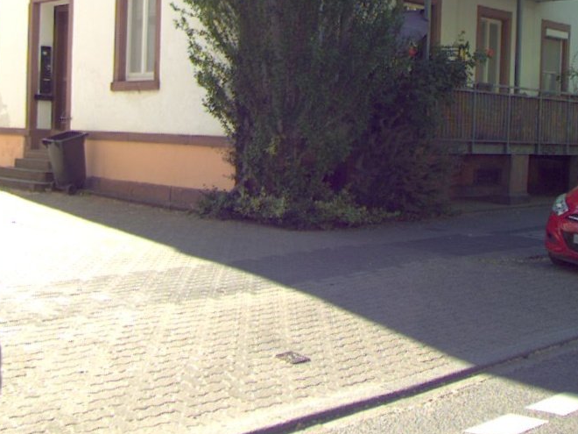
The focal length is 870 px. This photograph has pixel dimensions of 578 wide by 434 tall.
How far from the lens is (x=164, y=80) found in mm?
14507

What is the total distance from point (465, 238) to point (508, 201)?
4533 millimetres

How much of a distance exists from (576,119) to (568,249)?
8.39 meters

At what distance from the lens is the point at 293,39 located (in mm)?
12069

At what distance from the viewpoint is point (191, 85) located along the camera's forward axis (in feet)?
46.0

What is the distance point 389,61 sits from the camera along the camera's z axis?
1285cm

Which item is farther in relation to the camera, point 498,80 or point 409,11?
point 498,80

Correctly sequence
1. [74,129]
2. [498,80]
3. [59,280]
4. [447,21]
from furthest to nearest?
[498,80]
[447,21]
[74,129]
[59,280]

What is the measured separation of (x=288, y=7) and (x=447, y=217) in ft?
14.3

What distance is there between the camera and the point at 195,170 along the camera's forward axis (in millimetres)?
14099

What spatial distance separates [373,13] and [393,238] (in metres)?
3.27

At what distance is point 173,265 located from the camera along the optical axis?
8.96m

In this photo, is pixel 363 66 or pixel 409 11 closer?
pixel 363 66

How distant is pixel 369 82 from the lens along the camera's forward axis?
12.5 meters

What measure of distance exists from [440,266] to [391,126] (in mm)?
4142

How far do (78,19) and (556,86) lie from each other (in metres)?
11.0

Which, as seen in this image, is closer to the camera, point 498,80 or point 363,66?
point 363,66

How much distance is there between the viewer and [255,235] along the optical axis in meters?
11.3

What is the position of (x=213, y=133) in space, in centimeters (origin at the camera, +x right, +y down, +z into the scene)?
(-121, -128, 1372)

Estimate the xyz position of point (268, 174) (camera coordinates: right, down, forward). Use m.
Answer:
(-0.31, -0.59, 12.71)

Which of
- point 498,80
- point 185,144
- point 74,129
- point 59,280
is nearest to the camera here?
point 59,280

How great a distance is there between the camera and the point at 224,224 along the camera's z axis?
12210 millimetres

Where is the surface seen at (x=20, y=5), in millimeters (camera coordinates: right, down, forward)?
(-5719, -4317, 17793)
